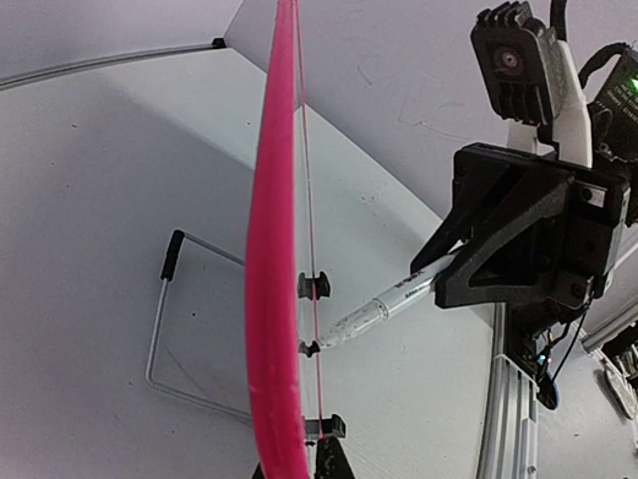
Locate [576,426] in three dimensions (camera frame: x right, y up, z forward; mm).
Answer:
(436, -315, 564)

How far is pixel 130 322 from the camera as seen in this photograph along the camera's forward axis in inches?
12.09

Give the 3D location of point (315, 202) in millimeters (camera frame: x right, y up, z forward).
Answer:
(-5, 50, 571)

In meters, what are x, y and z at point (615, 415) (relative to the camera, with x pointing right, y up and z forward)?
(0.638, -0.376, 0.684)

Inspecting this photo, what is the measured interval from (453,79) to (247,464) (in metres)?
0.69

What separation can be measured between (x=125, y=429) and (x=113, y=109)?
38.6 centimetres

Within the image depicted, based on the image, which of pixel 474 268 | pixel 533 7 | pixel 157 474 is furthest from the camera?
pixel 533 7

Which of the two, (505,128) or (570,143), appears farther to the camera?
(505,128)

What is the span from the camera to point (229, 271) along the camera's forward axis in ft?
1.32

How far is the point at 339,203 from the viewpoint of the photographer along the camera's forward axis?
0.60m

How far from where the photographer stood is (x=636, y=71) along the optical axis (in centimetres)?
18.1

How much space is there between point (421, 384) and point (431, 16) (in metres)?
0.61

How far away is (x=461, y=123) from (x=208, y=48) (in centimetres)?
53.4

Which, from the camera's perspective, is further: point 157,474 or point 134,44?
point 134,44

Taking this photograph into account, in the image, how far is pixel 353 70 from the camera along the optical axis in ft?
2.48

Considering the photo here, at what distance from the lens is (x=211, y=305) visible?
36.4 cm

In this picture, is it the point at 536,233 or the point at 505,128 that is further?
the point at 505,128

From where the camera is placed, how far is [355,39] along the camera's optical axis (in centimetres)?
72.9

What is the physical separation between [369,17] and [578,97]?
0.64m

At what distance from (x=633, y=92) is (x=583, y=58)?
0.54 meters

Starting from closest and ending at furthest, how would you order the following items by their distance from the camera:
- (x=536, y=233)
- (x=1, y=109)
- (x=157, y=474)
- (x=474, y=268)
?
(x=474, y=268) → (x=536, y=233) → (x=157, y=474) → (x=1, y=109)

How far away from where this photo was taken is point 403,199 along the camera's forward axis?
2.432 feet

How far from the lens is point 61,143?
0.38 m
